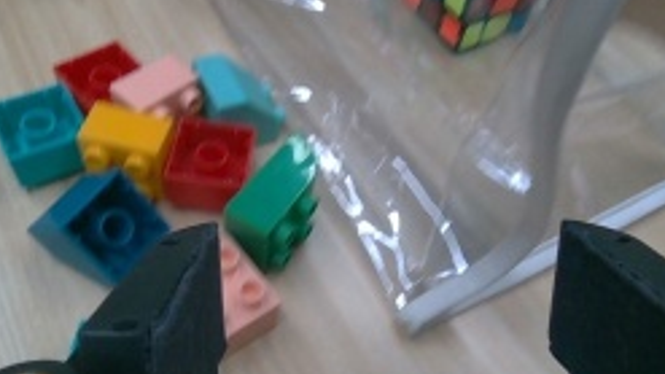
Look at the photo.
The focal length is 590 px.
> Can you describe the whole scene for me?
A cluster of colourful toy building bricks lies on a light wood-look surface, on the left side of the view. To the right is a shiny, clear plastic bag or sheet, with part of a colourful puzzle cube visible at the top. Two dark gripper fingers reach in from the bottom corners.
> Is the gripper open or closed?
The gripper is open, with a wide gap between its fingers.
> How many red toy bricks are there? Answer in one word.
Two
> How wide is the green brick at 273,205 from the gripper's point of view?
Best guess: 4 centimeters.
